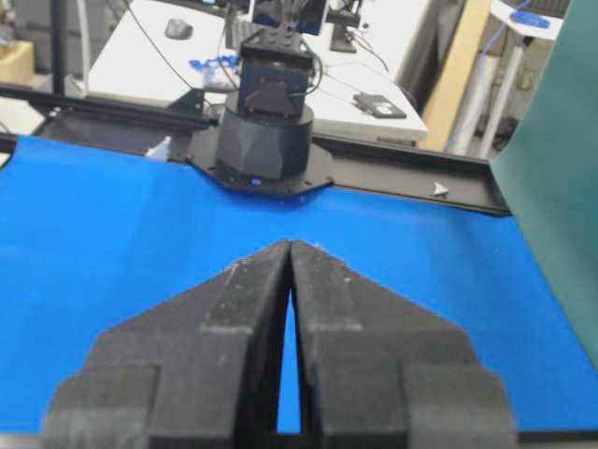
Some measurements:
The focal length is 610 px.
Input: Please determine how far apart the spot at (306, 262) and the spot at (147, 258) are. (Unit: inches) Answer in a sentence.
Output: The estimated distance from the spot at (147, 258) to the spot at (306, 262) is 19.8 in.
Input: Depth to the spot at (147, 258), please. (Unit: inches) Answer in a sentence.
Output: The distance from the camera to the spot at (147, 258) is 24.0 in.
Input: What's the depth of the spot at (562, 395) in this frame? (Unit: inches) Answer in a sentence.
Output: In this image, the depth of the spot at (562, 395) is roughly 22.0 in.
